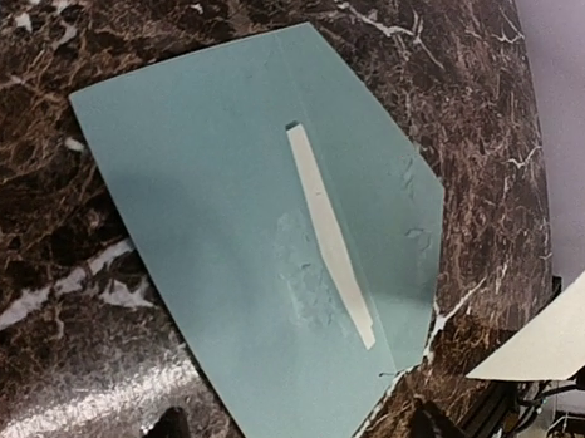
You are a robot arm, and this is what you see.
Going straight from the surface at column 9, row 303 to the surface at column 289, row 290 covers twelve centimetres.
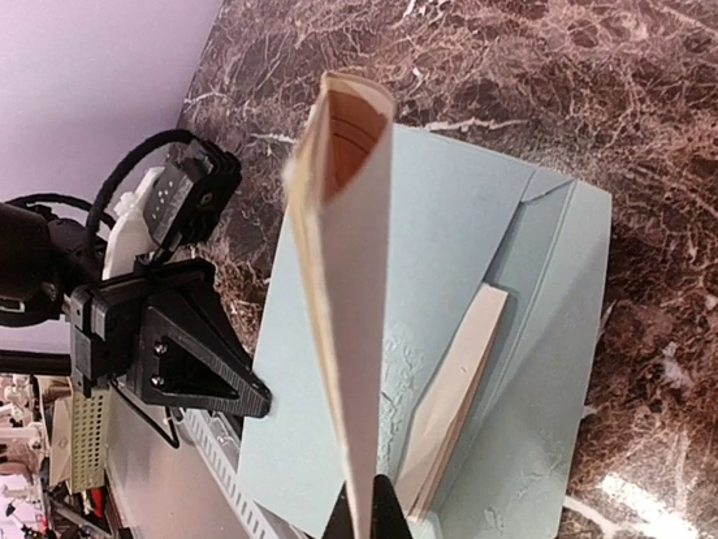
Going straight from the surface at column 247, row 501 to the surface at column 121, row 207 covers twenty-six centimetres.
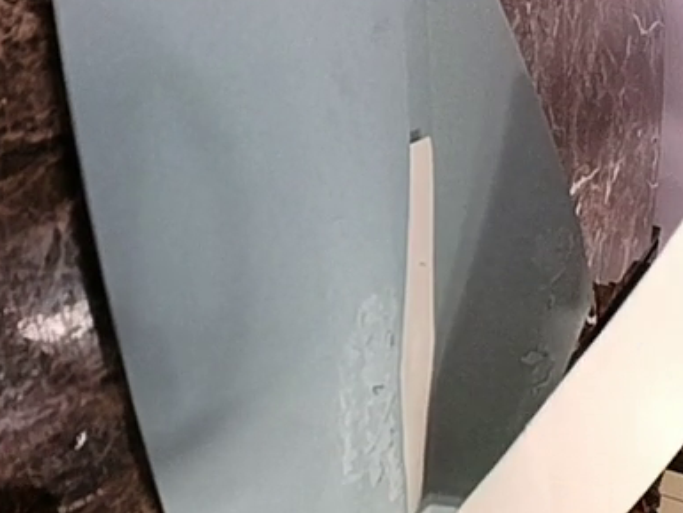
Going straight from the surface at column 32, row 279 to the surface at column 373, row 153 covers nine centimetres.
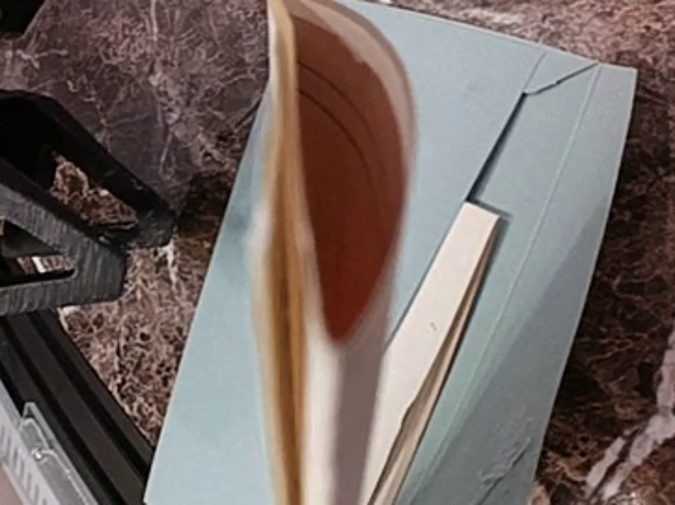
Going straight from the surface at column 582, row 429 to the surface at column 8, row 278 covers seventeen centimetres.
